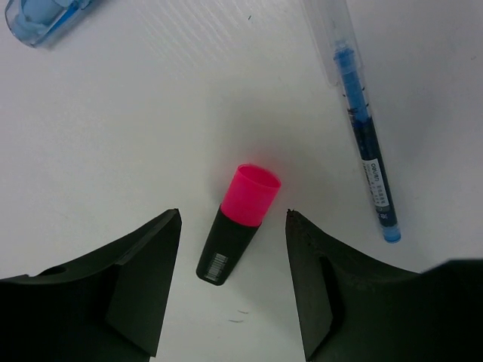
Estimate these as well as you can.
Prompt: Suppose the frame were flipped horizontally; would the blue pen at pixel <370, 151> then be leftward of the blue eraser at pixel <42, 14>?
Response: yes

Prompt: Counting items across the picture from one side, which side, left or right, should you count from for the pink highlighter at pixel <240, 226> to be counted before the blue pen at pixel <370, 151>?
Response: left

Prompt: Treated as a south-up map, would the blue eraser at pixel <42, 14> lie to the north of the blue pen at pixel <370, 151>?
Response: no

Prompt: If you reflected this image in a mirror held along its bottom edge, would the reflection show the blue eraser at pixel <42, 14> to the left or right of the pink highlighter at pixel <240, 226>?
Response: left

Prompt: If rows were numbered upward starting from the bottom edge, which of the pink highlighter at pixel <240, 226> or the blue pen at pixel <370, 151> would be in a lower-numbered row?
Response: the pink highlighter

